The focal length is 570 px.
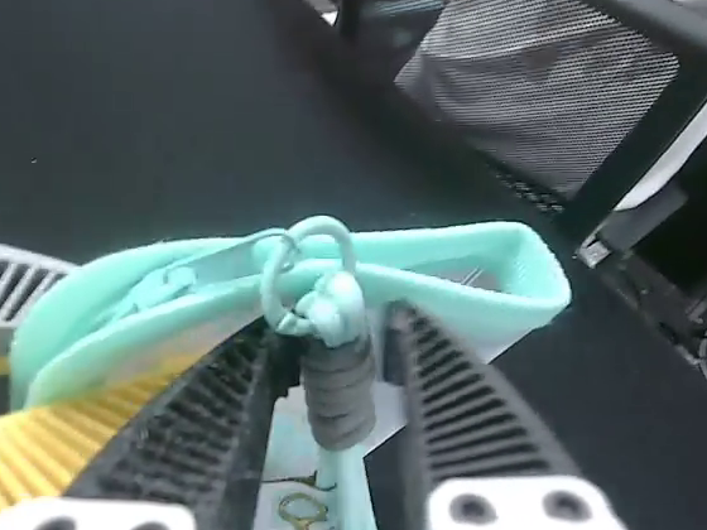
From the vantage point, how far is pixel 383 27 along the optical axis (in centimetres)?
72.1

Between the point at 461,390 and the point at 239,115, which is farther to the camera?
the point at 239,115

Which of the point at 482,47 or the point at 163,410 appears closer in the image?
the point at 163,410

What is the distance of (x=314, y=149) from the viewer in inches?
18.63

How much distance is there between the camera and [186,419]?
92mm

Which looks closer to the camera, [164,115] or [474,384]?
[474,384]

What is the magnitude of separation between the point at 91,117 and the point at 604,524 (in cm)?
44.1

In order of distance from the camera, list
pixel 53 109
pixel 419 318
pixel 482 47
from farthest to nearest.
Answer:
1. pixel 482 47
2. pixel 53 109
3. pixel 419 318

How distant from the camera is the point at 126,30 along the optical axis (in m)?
0.498

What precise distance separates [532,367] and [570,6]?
34.7cm

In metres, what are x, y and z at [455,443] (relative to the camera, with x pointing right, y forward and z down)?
(0.016, 0.090, 0.028)

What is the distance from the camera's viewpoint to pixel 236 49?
1.728 ft

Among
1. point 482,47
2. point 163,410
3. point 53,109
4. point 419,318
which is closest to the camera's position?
point 163,410

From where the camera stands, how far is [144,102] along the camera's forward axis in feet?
1.476

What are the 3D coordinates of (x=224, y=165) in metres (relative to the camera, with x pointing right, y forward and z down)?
(-0.099, 0.433, -0.076)

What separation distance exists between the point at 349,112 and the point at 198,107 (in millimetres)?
133

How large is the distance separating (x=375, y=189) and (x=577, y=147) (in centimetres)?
27.1

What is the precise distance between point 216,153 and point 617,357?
337mm

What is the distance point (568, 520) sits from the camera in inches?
3.04

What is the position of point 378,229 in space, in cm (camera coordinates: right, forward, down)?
(1.9, 43.7, -2.8)

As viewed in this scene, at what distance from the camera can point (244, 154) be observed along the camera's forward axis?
17.56 inches

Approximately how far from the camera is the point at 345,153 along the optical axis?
48.0 cm
